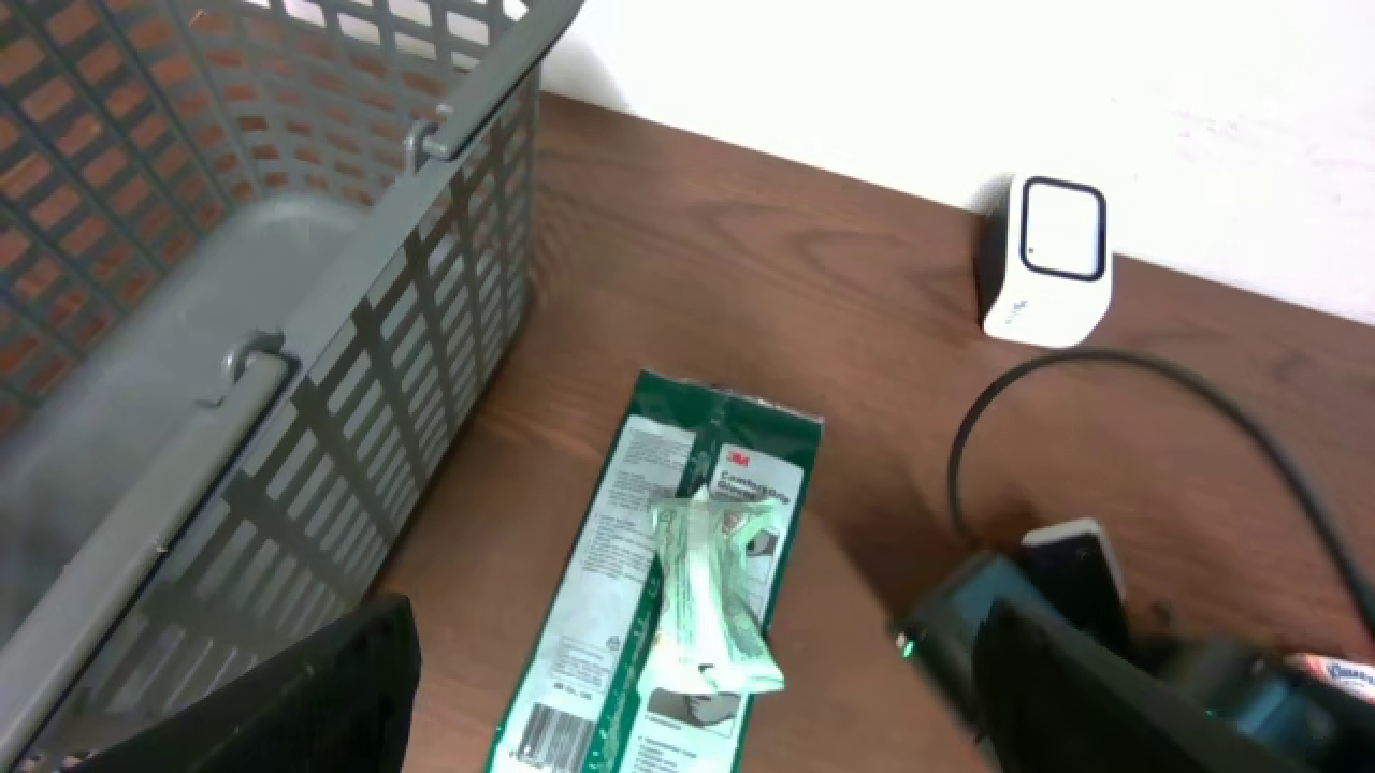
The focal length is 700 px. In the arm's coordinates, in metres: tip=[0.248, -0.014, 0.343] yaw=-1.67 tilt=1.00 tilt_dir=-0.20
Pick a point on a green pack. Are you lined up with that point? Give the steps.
Green pack: pixel (703, 436)
Spot straight below the gripper: (594, 761)
Gap right in the image: about 0.062 m
Gap up in the image: about 0.206 m
Image right, in the arm's axes = (cos(yaw), sin(yaw)) = (cos(-1.67), sin(-1.67)) = (-0.099, -0.995)
Image up, in the arm's axes = (-sin(yaw), cos(yaw)) = (0.995, -0.099)
Move = gap right * image right + gap up * image up = 0.062 * (-0.099, -0.995) + 0.206 * (0.995, -0.099) = (0.199, -0.082) m
Target = tip + move = (0.248, -0.014) + (0.199, -0.082) = (0.447, -0.096) m
Distance to move = sqrt(0.199^2 + (-0.082)^2) = 0.215 m
Lined up (within 0.02 m)? 0.215 >= 0.02, so no
